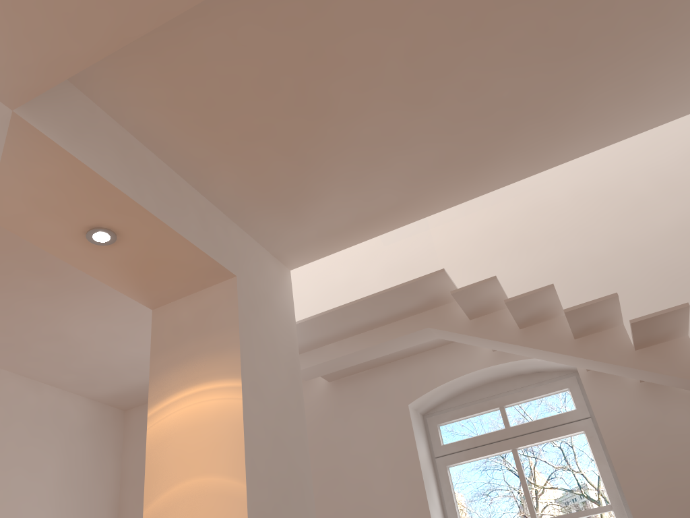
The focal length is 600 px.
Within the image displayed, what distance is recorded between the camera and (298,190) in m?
3.59

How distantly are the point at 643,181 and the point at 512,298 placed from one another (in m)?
1.98

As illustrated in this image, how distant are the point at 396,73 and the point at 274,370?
182 centimetres

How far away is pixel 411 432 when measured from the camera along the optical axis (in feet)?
15.2

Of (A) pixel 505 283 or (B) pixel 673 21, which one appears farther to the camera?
(A) pixel 505 283

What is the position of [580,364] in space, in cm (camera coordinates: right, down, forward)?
(150, 67, 381)

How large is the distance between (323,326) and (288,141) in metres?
1.53

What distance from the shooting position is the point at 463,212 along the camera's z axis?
5344 millimetres

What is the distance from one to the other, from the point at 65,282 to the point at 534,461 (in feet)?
15.6

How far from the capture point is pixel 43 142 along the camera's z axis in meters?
2.50

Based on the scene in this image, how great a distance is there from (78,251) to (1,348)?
2127 millimetres

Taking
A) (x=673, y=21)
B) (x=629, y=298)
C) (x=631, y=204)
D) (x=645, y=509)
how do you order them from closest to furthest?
(x=673, y=21) → (x=645, y=509) → (x=629, y=298) → (x=631, y=204)

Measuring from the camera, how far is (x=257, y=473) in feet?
9.88

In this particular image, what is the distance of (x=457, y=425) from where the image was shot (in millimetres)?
6637

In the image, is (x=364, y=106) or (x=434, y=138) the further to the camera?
(x=434, y=138)

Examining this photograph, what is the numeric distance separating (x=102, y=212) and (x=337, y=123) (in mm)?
1275

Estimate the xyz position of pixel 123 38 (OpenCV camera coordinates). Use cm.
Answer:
(-80, -79, 215)

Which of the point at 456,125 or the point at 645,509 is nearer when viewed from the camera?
the point at 456,125

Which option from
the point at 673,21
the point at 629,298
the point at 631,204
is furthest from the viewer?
the point at 631,204

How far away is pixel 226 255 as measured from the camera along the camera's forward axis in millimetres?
3511

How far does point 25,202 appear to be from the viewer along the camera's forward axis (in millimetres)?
2778

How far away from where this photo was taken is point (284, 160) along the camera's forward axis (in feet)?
11.0

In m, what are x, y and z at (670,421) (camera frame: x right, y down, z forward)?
(2.13, 1.06, 3.92)
